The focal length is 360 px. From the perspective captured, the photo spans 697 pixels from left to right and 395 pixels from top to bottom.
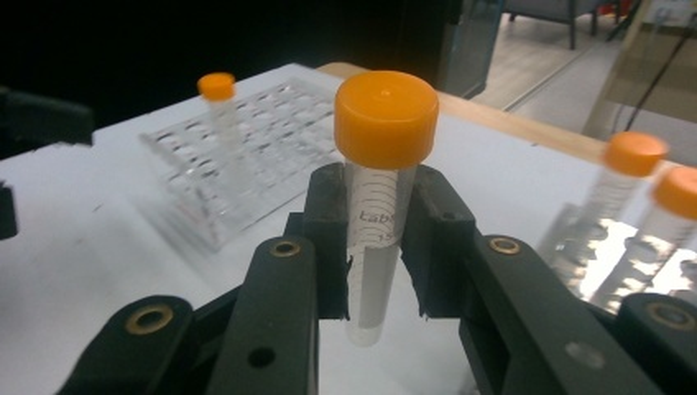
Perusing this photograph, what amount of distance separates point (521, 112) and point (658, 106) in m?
0.792

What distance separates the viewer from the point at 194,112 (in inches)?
18.18

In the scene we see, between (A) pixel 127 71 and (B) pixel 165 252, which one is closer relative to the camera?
(B) pixel 165 252

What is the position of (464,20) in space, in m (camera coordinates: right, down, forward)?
(0.485, -0.737, 1.483)

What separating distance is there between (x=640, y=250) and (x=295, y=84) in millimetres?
297

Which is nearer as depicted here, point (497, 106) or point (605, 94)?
point (605, 94)

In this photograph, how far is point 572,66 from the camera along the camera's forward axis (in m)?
2.556

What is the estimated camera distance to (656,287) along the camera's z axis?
6.30 inches

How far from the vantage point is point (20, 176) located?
352mm

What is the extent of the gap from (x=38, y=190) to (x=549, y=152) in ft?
1.685

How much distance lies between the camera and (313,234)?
0.249 feet

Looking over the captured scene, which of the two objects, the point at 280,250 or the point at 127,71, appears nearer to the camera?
the point at 280,250

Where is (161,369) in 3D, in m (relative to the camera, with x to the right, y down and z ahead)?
(-0.026, 0.024, 0.049)

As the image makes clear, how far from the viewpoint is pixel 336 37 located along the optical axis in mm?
1176

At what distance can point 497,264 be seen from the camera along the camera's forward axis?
6.7 centimetres

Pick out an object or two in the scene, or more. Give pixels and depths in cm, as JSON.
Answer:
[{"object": "orange screw cap", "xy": [385, 122], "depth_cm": 6.6}]

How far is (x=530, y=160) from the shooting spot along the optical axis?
370 millimetres

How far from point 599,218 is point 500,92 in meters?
2.248
